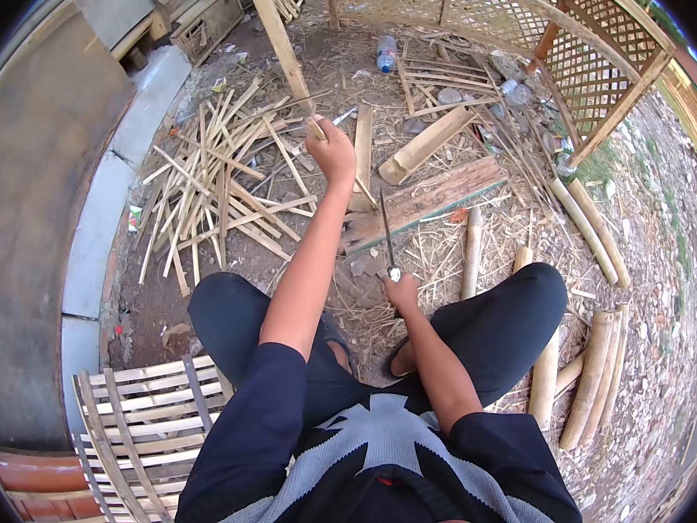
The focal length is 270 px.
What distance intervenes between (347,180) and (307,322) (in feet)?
0.700

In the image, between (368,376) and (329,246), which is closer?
(329,246)

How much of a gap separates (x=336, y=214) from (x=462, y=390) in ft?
1.110

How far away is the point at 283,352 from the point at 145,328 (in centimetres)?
79.2

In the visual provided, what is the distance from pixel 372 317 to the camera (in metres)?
0.772

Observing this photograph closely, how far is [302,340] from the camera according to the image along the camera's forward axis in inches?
13.32

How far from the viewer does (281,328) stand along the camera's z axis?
326 millimetres

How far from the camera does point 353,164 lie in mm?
389

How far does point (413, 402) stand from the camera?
1.463ft

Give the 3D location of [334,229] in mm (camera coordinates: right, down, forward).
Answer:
(-20, -45, 383)

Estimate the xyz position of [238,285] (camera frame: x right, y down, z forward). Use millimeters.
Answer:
(-157, 33, 361)

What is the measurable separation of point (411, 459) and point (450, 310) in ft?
1.251

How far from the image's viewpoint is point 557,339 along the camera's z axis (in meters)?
0.634

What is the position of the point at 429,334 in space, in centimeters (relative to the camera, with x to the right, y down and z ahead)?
(15.0, 13.4, 46.9)

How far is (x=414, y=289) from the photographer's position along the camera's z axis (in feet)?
1.969

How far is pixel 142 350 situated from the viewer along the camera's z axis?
728 millimetres

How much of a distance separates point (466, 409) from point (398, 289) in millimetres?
317

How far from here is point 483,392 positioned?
392mm

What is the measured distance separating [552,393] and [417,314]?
59.8 cm
